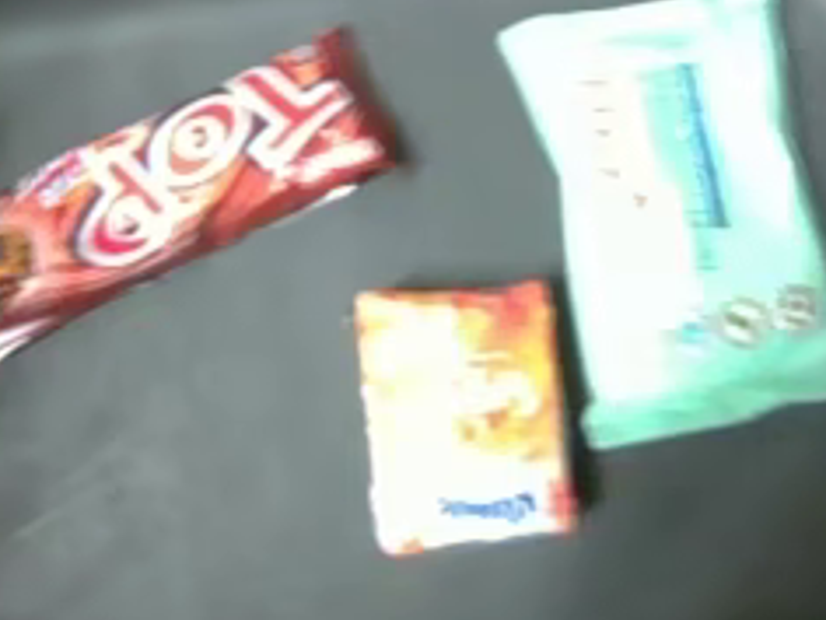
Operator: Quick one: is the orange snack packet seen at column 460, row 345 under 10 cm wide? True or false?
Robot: True.
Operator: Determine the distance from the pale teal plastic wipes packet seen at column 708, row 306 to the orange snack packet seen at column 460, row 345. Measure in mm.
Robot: Just about 73 mm.
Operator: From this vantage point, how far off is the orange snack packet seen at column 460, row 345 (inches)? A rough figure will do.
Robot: Looks like 12 in.
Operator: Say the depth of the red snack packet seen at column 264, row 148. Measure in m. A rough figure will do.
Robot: 0.33 m from the camera.
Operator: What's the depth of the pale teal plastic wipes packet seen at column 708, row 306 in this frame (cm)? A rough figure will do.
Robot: Maybe 32 cm.
